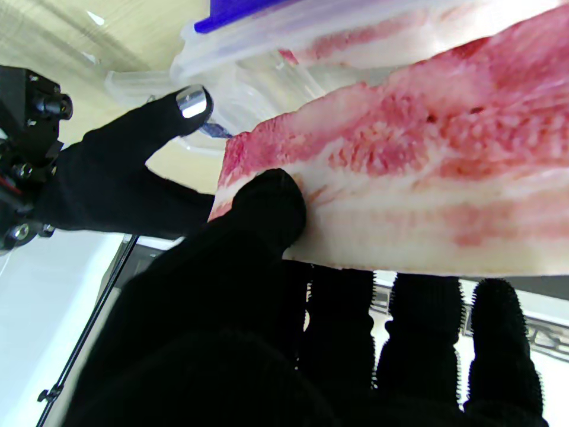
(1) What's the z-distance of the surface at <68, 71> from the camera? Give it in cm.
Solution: 35.8 cm
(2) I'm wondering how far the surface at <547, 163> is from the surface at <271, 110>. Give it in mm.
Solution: 238 mm
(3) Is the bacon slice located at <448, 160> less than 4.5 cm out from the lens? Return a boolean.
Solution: false
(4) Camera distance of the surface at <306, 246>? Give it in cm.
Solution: 11.4 cm
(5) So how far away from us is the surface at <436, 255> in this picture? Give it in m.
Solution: 0.088 m
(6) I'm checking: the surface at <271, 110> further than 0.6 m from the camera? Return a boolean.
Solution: false
